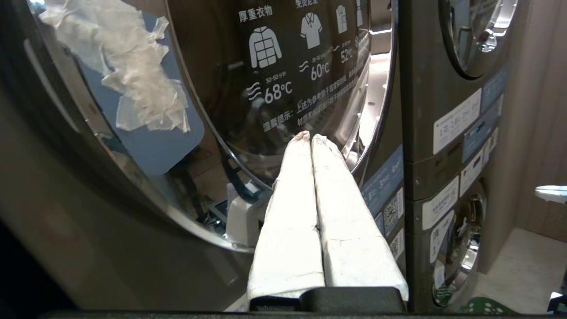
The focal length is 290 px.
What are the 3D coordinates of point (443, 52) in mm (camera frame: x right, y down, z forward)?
(377, -260, 684)

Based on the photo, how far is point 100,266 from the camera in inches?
11.12

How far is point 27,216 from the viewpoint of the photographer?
0.792ft

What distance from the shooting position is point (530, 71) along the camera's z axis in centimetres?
122.6

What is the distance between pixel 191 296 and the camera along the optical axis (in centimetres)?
35.1

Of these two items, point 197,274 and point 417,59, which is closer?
point 197,274

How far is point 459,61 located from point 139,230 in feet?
2.61

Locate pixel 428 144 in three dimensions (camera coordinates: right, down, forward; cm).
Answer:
(37.7, -4.6, 75.7)

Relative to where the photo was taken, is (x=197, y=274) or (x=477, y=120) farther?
(x=477, y=120)

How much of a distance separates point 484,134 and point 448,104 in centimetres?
37.8

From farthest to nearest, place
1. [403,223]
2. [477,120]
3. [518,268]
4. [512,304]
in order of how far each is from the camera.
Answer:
[518,268], [512,304], [477,120], [403,223]

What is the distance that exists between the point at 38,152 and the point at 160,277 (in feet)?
0.57

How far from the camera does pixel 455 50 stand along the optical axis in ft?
2.29

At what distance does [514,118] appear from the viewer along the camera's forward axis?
1.27 m

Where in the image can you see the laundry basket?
[481, 306]

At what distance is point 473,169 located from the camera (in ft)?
3.33

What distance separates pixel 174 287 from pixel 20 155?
20.1cm

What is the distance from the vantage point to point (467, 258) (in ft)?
4.07
